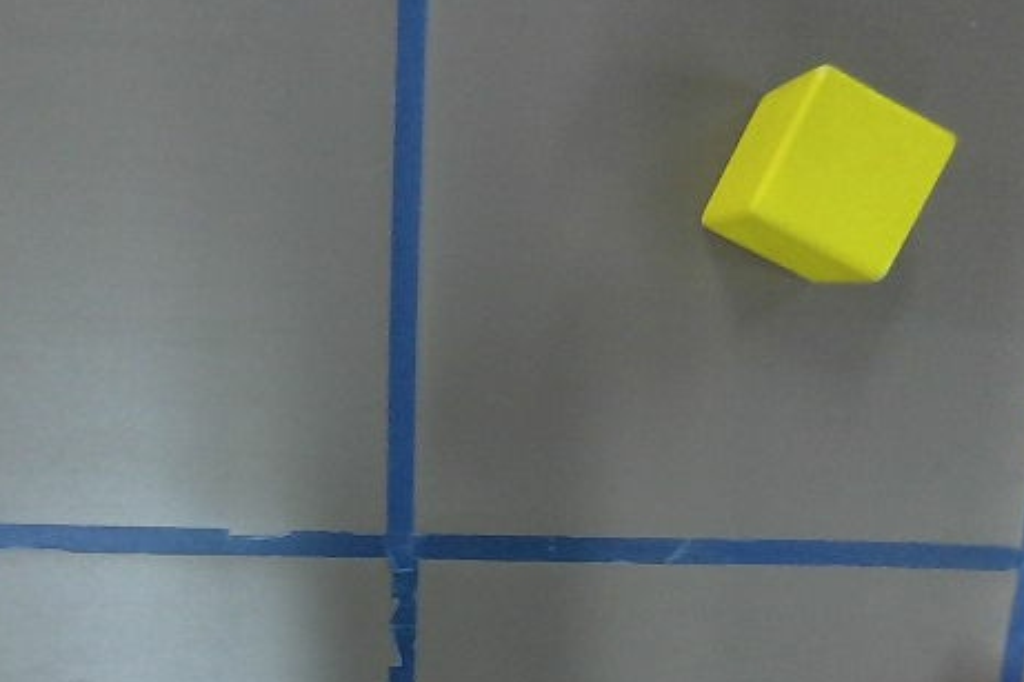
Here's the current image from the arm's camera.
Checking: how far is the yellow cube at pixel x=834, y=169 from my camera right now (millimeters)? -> 316 mm.
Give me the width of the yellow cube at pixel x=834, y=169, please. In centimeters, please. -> 6 cm.
